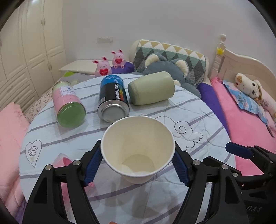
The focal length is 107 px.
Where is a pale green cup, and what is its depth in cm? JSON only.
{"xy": [151, 88], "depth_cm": 23.9}
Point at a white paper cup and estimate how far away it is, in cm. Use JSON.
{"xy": [138, 148], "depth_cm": 15.1}
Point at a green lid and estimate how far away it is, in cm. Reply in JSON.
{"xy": [69, 105], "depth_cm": 17.2}
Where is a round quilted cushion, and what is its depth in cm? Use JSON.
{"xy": [198, 110], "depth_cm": 26.6}
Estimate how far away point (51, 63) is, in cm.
120.3
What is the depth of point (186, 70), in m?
0.728
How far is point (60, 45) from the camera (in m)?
1.209
